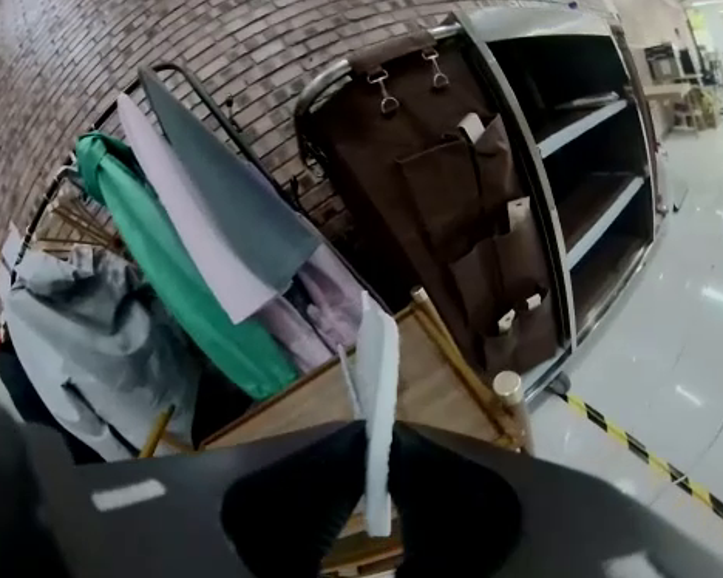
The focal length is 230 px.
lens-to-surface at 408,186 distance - 0.347 m
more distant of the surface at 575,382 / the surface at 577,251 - the surface at 575,382
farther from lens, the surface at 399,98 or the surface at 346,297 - the surface at 346,297
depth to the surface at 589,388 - 0.560 m
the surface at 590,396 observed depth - 0.542 m
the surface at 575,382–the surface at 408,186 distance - 0.888 m
